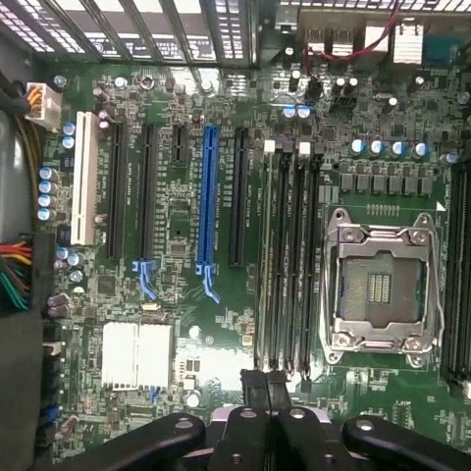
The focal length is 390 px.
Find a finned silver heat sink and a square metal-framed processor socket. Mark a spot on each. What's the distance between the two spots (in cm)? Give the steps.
Finned silver heat sink: pixel (136, 354), depth ≈ 25.3 cm
Square metal-framed processor socket: pixel (384, 285), depth ≈ 25.4 cm
Offset across the image ≈ 16.9 cm
Depth offset = 25.4 - 25.3 = 0.1 cm
Straight-line distance = √(offset across the image² + depth offset²) = √(16.9² + 0.1²) = 16.9 cm
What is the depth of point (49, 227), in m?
0.262
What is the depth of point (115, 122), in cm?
25.9
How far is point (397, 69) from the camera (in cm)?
23.7
